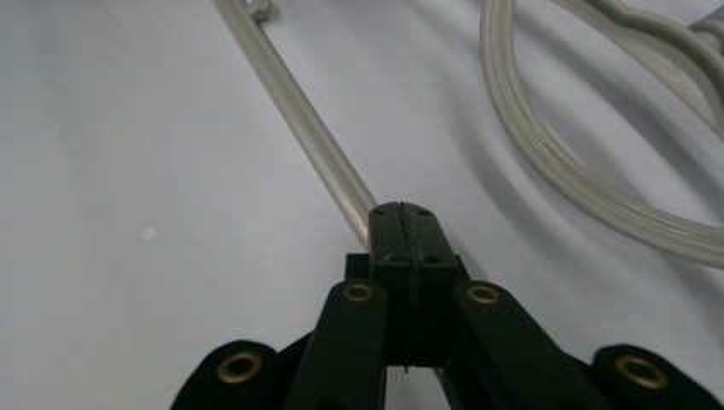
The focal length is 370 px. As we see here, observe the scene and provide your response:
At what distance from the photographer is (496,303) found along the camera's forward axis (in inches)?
2.76

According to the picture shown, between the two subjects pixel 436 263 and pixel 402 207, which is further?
pixel 402 207

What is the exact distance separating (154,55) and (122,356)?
14.9 cm

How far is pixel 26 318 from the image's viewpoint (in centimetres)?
14.8

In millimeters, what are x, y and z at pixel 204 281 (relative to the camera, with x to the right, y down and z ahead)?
(-64, 31, 151)

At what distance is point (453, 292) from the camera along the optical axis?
0.241ft

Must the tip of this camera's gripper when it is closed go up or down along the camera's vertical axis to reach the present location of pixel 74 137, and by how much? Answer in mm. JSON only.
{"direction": "up", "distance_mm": 39}

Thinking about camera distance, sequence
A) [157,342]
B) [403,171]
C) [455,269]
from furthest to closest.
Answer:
[403,171] > [157,342] > [455,269]

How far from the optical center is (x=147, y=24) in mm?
202

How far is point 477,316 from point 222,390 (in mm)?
43

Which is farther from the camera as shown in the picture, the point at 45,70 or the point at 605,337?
the point at 45,70

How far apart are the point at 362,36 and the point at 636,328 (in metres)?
0.18

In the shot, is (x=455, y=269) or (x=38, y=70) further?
(x=38, y=70)

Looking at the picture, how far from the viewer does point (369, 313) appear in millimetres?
67

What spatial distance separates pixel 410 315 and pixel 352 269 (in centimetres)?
1.9

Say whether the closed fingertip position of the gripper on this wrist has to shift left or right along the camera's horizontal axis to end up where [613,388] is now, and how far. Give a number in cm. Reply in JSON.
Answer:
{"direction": "right", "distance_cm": 2.9}

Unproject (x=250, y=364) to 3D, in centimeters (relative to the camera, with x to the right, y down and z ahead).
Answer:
(-1.8, 2.6, 6.1)

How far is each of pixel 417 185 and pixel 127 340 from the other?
0.13m

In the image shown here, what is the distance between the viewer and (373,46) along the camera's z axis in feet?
0.64

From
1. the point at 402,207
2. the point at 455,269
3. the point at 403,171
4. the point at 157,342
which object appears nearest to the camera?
the point at 455,269

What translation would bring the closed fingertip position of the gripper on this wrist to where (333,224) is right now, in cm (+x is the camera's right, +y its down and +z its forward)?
(-2.0, 0.2, 4.2)

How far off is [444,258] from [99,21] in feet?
0.77

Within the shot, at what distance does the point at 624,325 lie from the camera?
13.1cm

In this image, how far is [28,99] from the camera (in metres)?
0.19

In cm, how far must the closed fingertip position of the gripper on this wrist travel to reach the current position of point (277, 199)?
6.8

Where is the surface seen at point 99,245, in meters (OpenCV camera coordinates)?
(-0.112, 0.017, 0.158)

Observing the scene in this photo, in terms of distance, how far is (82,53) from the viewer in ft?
0.65
